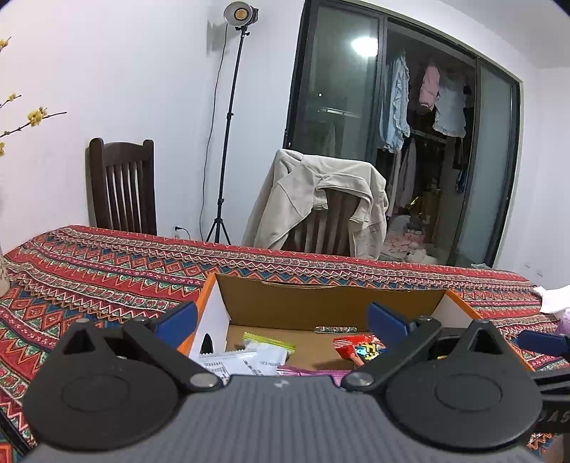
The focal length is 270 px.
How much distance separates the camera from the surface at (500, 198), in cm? The depth is 200.4cm.
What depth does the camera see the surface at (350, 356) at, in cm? Close to 23.8cm.
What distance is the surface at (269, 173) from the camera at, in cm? 110.6cm or so.
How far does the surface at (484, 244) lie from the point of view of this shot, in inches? Somewhere near 85.3in.
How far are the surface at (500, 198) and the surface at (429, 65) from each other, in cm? Somewhere around 154.0cm.
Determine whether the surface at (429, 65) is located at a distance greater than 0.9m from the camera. Yes.
